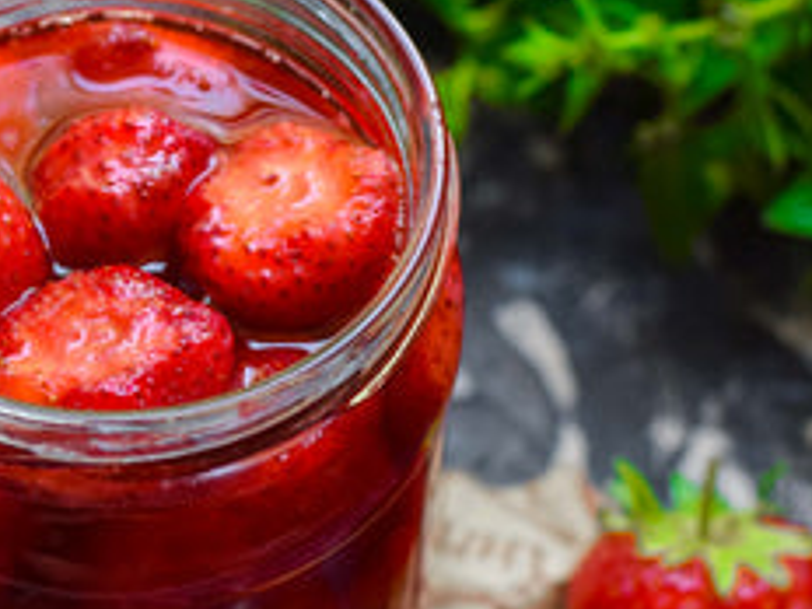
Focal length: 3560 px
From this vantage point, how far off is the jar rim located at (162, 421)? Answer: about 394 millimeters
From the camera, how far is the strawberry in syrup located at (295, 229)? Answer: about 418 millimeters
What depth would a depth sensor at the camera report for the jar filled with strawberry jam located at (113, 390)? Answer: about 408 millimeters
please estimate depth for the spot at pixel (103, 68) Answer: about 448 millimeters
Any idea how far the jar rim located at (162, 421) is from the jar filled with strawberry jam located at (113, 390)? Answer: about 15 millimeters
the spot at pixel (558, 495) or the spot at pixel (64, 78) nearer to camera Answer: the spot at pixel (64, 78)
